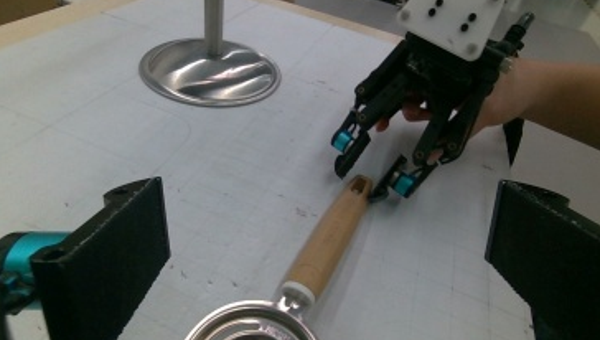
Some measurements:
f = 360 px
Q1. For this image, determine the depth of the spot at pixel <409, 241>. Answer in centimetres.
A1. About 25.8 cm.

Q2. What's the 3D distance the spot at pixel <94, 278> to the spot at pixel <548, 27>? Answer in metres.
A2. About 3.717 m apart.

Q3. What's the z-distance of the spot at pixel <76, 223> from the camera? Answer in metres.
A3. The spot at pixel <76, 223> sits about 0.221 m away.

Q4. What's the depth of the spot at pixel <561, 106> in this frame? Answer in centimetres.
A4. Its depth is about 31.5 cm.

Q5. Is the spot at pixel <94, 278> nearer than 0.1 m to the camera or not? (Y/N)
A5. Y

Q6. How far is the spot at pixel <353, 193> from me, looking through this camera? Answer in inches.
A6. The spot at pixel <353, 193> sits about 10.6 in away.

